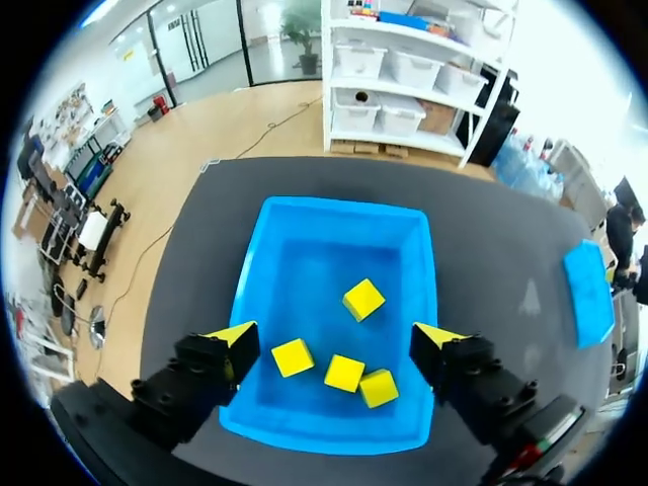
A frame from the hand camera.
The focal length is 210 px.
What's the range from the camera to point (x=387, y=352)? Give it in m.
Answer:
0.206m
How far away does point (x=197, y=152) sit from the point where this was shot? Give it in m.
Answer:
1.500m
Range to point (x=349, y=111)? Give it in m.
Answer:
1.186m
In this picture, how far from the camera is point (x=212, y=367)? Give it in m.
Answer:
0.063m
